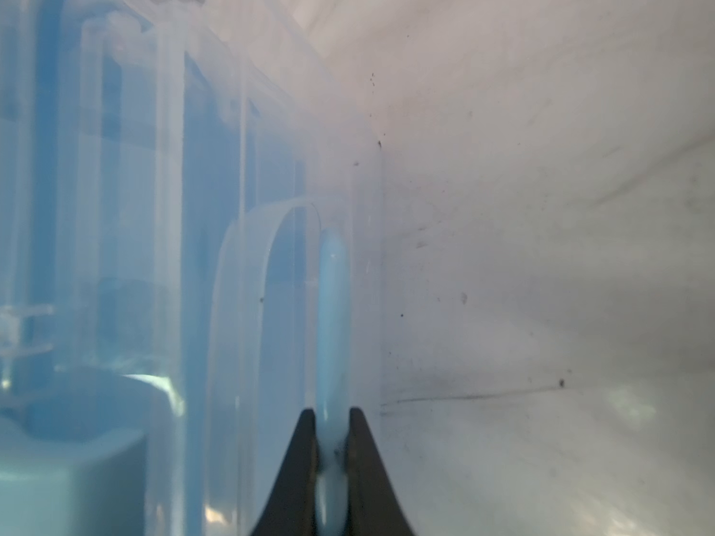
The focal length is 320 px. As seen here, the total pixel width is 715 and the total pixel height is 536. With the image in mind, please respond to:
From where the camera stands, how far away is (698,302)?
94 mm

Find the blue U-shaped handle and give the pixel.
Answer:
(332,322)

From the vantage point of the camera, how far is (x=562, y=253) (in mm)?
116

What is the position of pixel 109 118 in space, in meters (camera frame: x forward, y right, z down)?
(0.078, -0.066, -0.037)

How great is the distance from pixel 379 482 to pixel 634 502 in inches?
3.41

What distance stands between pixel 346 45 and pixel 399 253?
13.7 cm

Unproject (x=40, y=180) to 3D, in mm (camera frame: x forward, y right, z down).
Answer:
(76, -84, -21)

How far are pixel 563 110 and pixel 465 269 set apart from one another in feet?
0.209

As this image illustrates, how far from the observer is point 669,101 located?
9.5 centimetres

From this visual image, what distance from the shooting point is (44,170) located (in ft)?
0.250

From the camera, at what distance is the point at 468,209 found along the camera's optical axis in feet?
0.464

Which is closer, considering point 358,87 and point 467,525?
point 467,525

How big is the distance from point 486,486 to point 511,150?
0.126 meters

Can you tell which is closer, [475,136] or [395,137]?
[475,136]

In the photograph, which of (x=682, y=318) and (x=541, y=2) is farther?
(x=541, y=2)

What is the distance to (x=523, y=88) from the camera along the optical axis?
0.401ft

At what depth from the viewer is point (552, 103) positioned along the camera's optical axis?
0.379ft

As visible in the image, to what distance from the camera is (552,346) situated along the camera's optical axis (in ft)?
0.395
